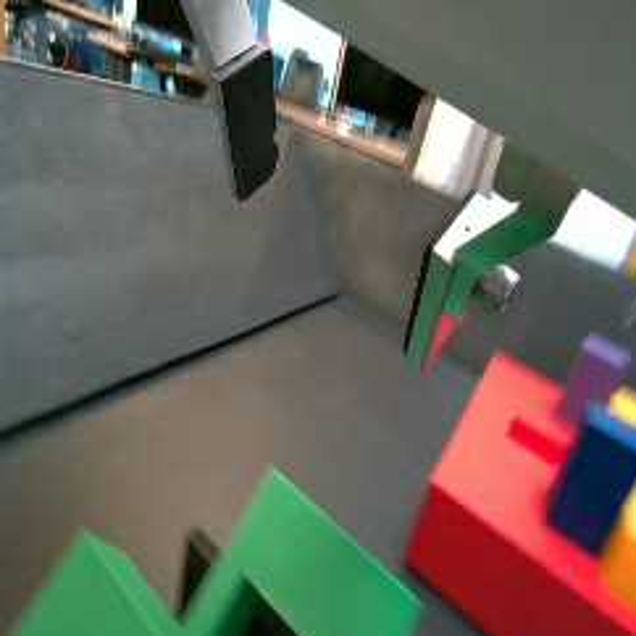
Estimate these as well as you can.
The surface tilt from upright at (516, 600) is 1 degree.
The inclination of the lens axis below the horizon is 22 degrees.
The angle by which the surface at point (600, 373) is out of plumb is 4 degrees.
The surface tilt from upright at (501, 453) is 89 degrees.
